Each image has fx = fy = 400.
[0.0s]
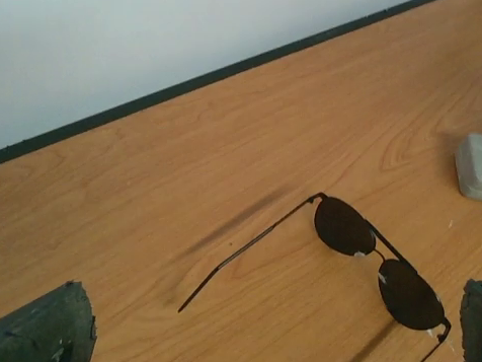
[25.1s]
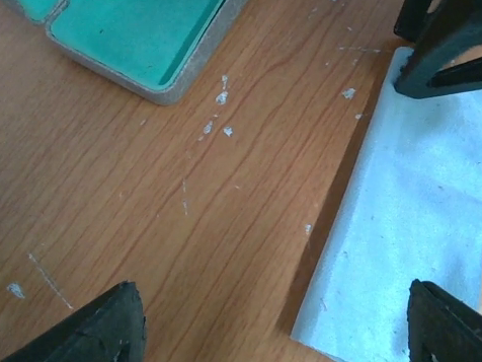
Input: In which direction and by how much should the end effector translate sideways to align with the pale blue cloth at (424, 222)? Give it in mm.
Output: right: 65 mm
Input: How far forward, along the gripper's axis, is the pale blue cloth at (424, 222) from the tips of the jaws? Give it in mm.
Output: 73 mm
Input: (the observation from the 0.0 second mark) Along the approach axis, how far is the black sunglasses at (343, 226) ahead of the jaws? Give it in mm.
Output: 219 mm
